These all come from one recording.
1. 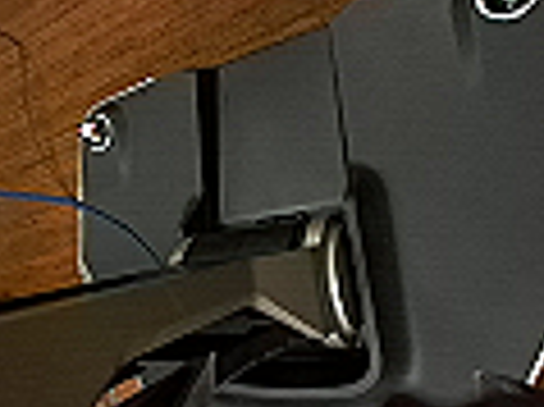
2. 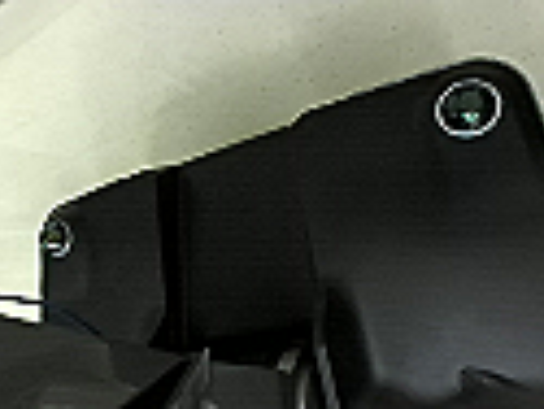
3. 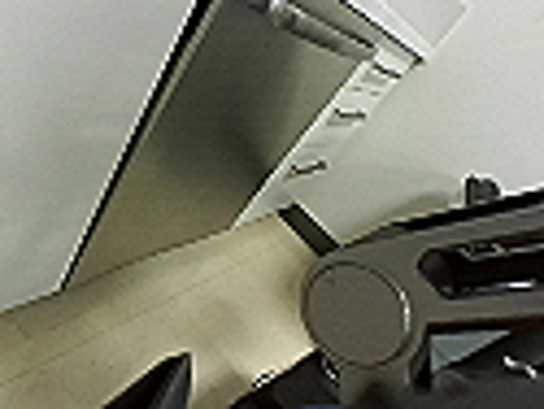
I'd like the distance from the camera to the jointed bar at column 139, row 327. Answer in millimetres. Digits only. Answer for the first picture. 186
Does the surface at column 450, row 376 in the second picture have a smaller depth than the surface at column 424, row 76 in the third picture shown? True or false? true
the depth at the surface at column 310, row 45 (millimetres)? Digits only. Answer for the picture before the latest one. 744
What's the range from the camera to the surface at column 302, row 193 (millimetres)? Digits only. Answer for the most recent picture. 1774
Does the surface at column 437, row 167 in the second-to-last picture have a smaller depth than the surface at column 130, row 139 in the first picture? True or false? true
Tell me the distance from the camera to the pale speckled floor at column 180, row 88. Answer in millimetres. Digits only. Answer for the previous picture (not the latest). 848
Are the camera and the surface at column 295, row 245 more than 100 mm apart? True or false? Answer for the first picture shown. true
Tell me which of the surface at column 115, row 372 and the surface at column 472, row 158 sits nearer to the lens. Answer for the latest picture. surface at column 115, row 372
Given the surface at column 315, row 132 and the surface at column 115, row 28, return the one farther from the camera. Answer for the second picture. surface at column 115, row 28
